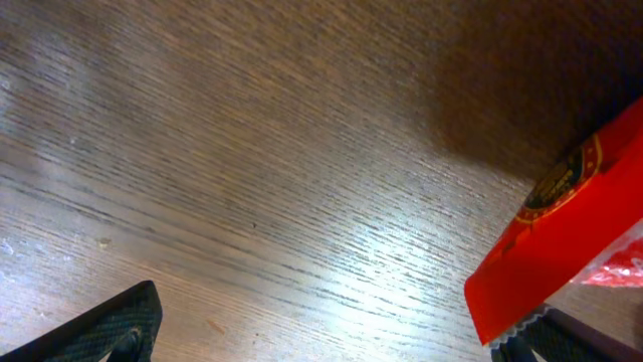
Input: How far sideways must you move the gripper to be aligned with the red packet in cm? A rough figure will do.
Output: Right: 6 cm
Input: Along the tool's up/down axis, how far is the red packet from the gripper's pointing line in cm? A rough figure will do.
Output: Up: 3 cm
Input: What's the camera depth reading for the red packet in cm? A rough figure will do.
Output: ~7 cm
